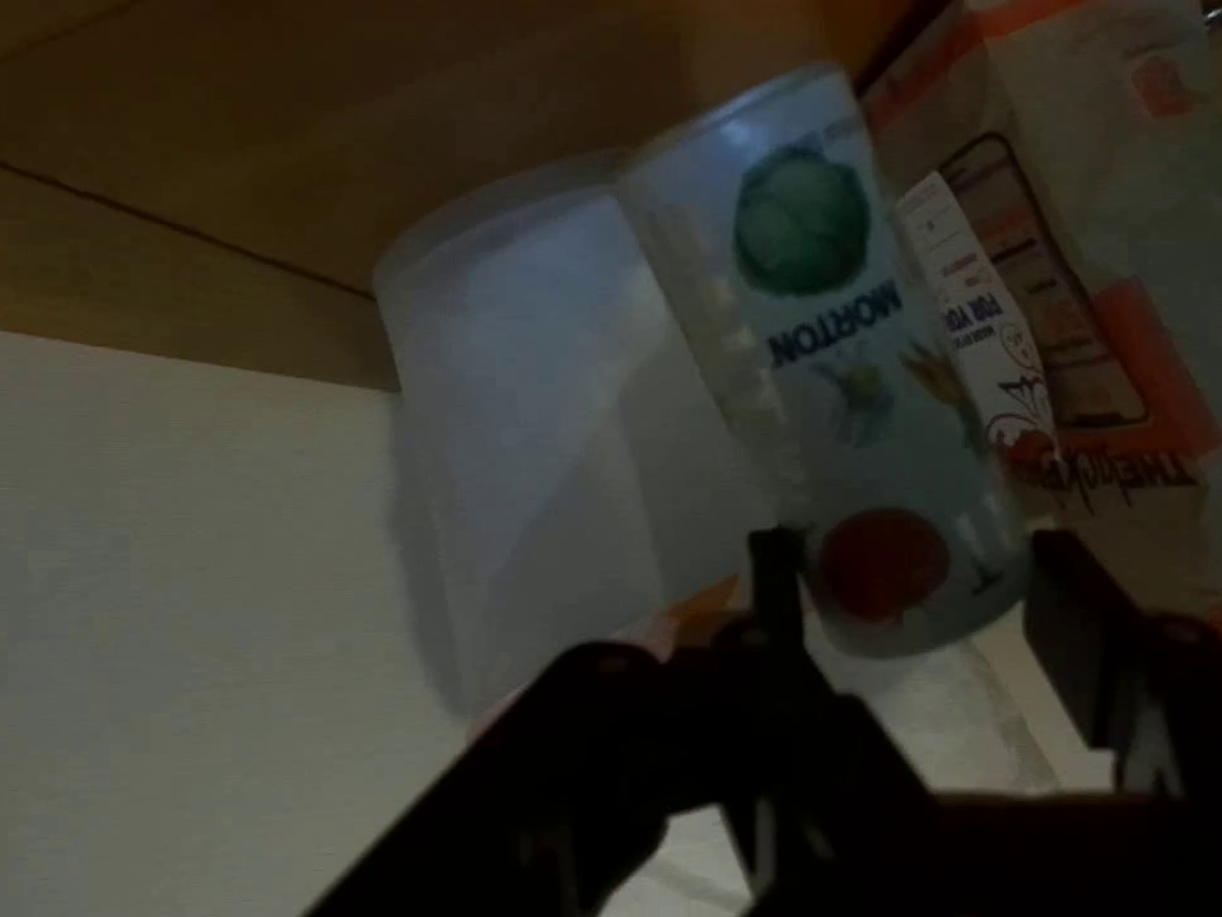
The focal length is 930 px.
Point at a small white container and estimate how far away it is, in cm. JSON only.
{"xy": [838, 369], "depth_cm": 14.7}
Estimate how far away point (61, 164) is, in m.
0.228
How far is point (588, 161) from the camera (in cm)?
34.4
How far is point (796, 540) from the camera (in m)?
0.156
